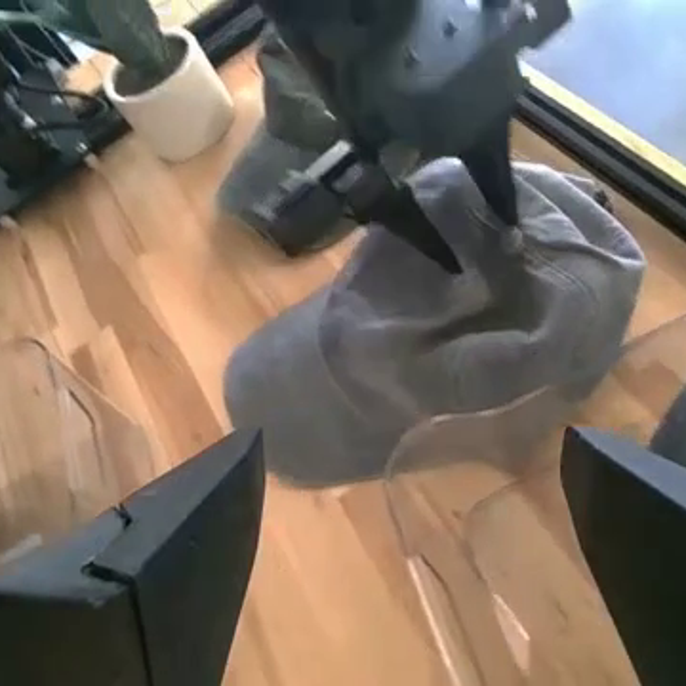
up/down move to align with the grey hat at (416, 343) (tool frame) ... Down by 67 millimeters.
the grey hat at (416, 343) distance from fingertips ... 244 millimeters.
